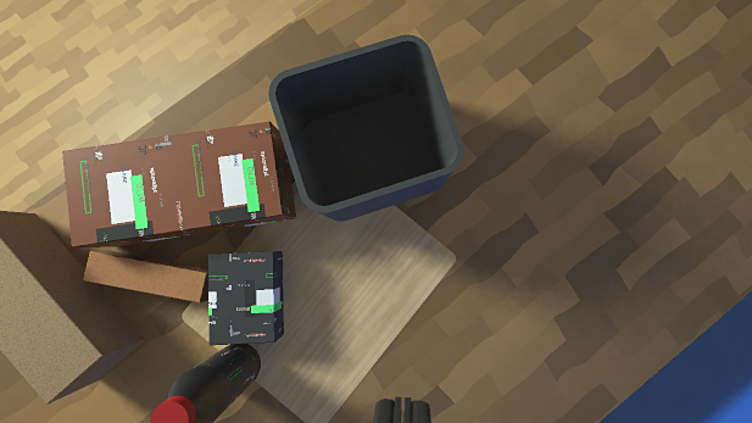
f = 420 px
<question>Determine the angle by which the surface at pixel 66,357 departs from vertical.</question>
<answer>Approximately 90°.</answer>
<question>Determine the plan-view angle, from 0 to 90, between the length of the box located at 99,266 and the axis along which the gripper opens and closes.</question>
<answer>Approximately 9°.</answer>
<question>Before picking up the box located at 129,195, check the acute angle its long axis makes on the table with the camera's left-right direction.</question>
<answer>Approximately 9°.</answer>
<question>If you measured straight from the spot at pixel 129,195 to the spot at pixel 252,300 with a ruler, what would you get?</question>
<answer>Approximately 6.5 in.</answer>
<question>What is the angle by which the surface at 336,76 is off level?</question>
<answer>Approximately 90°.</answer>
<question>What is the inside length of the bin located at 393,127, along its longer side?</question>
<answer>Approximately 5.5 in.</answer>
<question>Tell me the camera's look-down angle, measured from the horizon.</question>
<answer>Approximately 85°.</answer>
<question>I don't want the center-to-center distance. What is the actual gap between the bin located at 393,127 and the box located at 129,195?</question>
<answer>Approximately 0.7 in.</answer>
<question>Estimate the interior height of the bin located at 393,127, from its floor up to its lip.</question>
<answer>Approximately 5.2 in.</answer>
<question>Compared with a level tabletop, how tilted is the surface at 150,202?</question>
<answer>Approximately 0°.</answer>
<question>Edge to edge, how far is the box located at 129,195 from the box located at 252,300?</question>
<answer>Approximately 1.1 in.</answer>
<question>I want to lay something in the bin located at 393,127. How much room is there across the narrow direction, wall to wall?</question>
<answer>Approximately 4.8 in.</answer>
